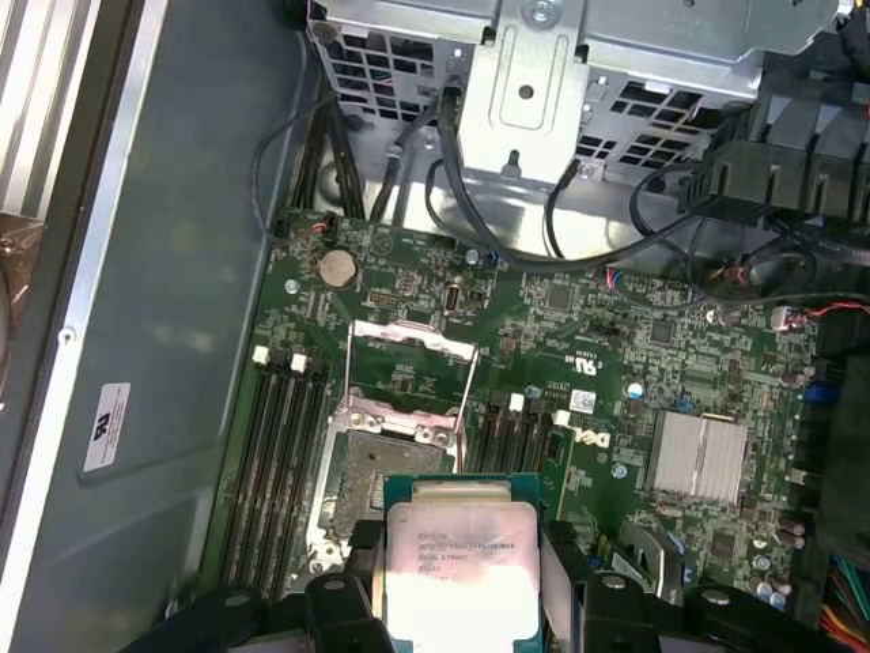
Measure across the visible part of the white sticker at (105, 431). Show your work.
Physical span ≈ 3.0 cm
Edges: (97, 469), (117, 384)
Span in pixels = √((117 − 97)² + (469 − 384)²) = 87 px
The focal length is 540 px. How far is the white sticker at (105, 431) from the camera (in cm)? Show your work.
Distance from the camera = focal length × physical span ÷ span in pixels = 540 × 3.0 ÷ 87 = 18.6 cm
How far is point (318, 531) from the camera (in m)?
0.29
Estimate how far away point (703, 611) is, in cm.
10.3
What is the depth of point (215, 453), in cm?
28.4
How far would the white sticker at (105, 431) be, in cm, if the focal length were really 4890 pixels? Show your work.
Distance from the camera = focal length × physical span ÷ span in pixels = 4890 × 3.0 ÷ 87 = 168.6 cm
